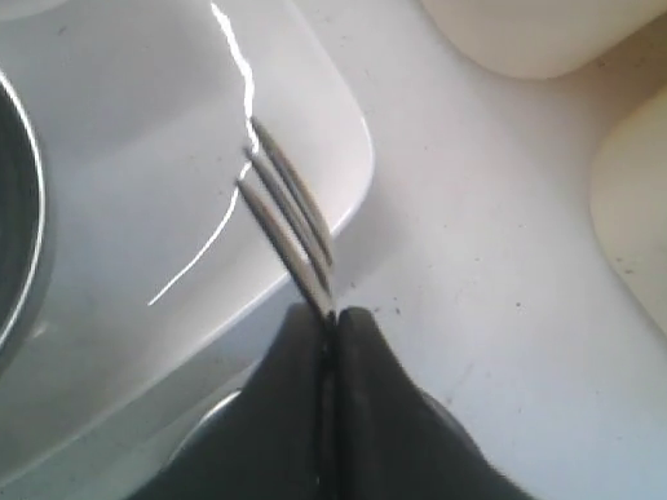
1. Is point (568, 279) more distant from the camera than 20 cm?
Yes
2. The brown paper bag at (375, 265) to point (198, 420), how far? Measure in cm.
Brown paper bag not visible
3. Any square white plate in view?
Yes
